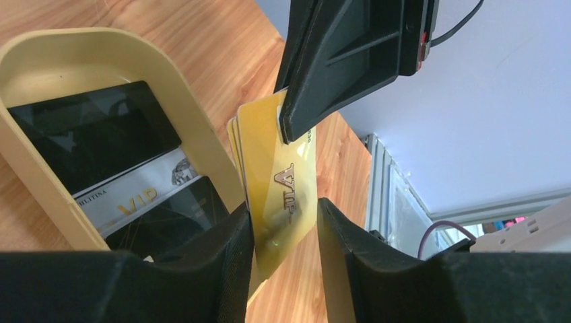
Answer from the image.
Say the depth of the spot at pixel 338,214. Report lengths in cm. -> Around 11.5 centimetres.
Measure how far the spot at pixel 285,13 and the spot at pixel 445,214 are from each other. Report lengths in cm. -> Just about 56.0 centimetres.
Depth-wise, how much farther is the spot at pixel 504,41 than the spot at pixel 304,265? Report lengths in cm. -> 10.4 centimetres behind.
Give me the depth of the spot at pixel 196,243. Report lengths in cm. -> Roughly 8.2 centimetres.
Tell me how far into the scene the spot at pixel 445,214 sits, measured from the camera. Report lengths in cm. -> About 67.4 centimetres.
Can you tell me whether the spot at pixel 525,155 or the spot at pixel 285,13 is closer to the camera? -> Looks like the spot at pixel 285,13.
